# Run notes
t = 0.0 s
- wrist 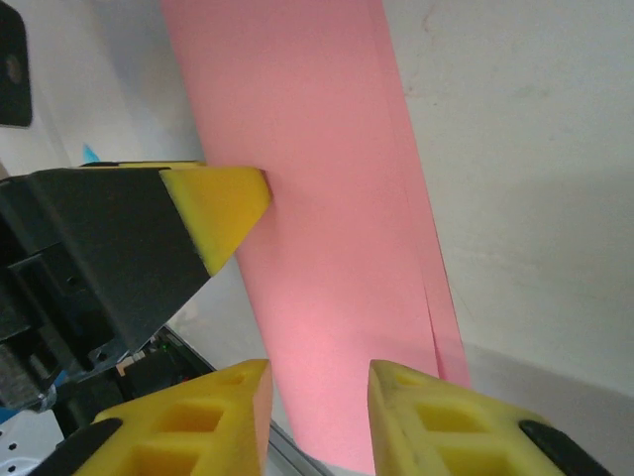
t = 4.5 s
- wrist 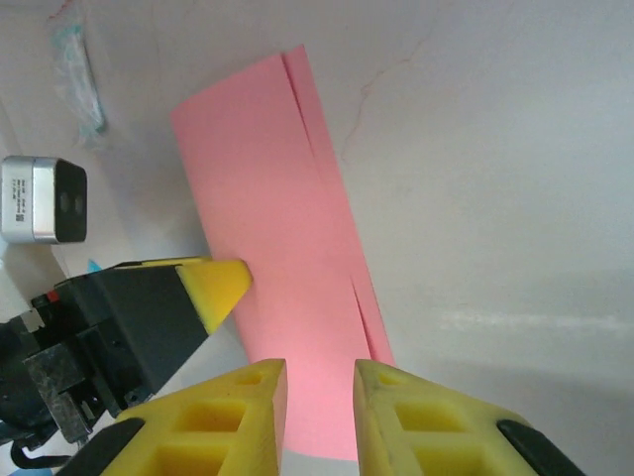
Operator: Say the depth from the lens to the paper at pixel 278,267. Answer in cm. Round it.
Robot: 22
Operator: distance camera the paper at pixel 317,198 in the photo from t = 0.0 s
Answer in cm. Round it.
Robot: 15
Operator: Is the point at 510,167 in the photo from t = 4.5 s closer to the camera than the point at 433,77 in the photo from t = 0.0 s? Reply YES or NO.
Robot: NO
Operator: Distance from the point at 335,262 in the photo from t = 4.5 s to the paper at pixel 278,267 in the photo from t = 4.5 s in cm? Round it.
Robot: 5
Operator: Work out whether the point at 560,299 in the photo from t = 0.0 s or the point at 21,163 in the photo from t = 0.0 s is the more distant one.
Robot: point at 21,163 in the photo from t = 0.0 s
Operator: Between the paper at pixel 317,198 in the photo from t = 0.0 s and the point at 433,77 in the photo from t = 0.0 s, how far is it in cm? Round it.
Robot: 7
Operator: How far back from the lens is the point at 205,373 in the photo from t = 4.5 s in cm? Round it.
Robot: 36
